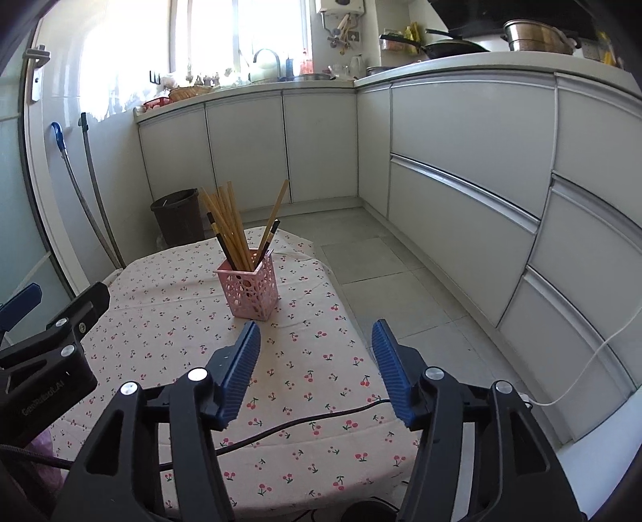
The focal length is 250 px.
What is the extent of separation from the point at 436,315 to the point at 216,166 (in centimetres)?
122.8

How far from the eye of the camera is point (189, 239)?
108.1cm

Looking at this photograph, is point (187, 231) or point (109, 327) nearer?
point (109, 327)

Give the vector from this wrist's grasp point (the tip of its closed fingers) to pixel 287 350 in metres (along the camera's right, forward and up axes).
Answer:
(-0.045, 0.224, -0.090)

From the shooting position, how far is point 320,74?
3.776 feet

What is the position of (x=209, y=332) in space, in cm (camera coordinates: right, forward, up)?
(-18.4, 38.7, -11.5)

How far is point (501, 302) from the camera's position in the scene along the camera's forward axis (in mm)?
513

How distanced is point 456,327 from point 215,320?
681 millimetres

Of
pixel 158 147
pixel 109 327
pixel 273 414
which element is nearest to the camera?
pixel 273 414

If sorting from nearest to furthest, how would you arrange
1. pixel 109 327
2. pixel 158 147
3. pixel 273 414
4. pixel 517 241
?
pixel 273 414 < pixel 109 327 < pixel 517 241 < pixel 158 147

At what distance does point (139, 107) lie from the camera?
0.879 meters

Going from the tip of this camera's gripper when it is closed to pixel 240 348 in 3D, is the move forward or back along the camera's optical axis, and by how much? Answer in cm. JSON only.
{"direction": "back", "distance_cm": 3.6}

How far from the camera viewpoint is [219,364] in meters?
0.082

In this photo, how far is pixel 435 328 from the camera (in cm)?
68.0

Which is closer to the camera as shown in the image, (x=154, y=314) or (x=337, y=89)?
(x=154, y=314)

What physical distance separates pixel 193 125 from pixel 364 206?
110.0cm

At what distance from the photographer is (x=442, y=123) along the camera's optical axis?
1.937ft

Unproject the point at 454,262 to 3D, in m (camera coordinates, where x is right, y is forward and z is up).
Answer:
(0.442, 0.704, 0.008)

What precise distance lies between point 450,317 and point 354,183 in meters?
0.973

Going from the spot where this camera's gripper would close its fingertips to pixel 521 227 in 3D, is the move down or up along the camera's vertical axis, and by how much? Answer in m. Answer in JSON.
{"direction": "up", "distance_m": 0.123}

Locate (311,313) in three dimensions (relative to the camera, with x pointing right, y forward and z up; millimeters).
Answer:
(-9, 416, -82)

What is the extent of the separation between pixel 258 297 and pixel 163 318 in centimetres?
22.0

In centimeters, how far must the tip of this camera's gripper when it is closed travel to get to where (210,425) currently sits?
7.8

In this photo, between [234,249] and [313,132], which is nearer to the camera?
[234,249]

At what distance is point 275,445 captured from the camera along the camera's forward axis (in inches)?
9.03

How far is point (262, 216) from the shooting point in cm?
140.0

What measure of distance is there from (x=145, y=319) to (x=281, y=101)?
3.801ft
